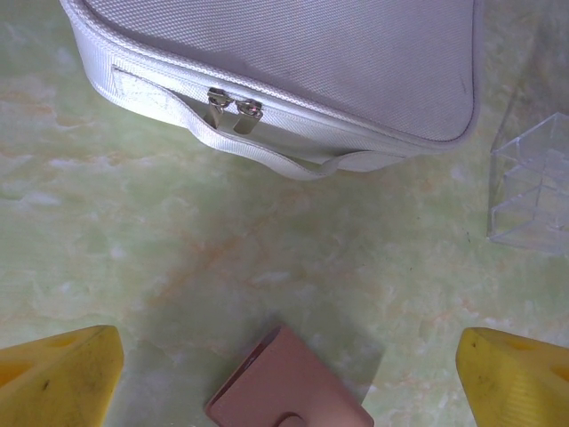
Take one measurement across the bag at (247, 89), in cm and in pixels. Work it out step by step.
Actual span: about 25.2 cm
Edge pixels: (96, 89), (478, 89)
Span in the image = 478 - 96 = 382 px
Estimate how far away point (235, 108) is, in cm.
18.6
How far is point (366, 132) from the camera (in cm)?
20.4
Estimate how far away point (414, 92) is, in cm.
21.5
